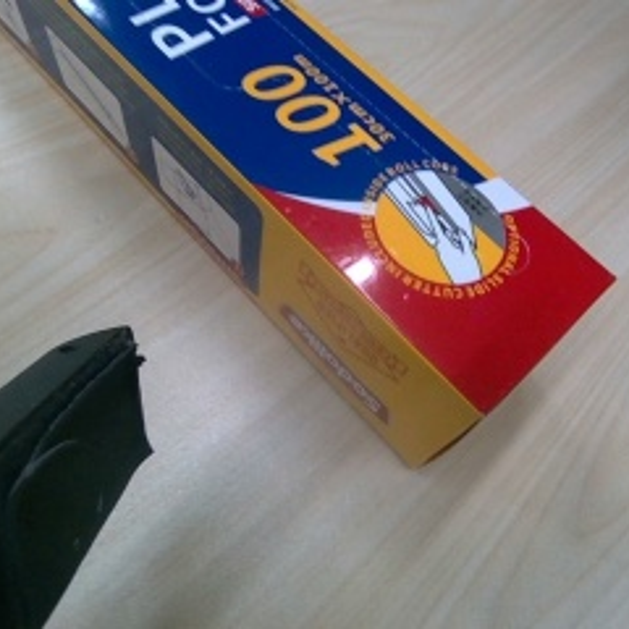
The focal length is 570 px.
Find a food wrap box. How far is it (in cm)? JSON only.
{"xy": [357, 221], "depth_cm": 12.7}
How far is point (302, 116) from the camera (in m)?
0.138
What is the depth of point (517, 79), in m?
0.243
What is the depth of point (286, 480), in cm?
15.1
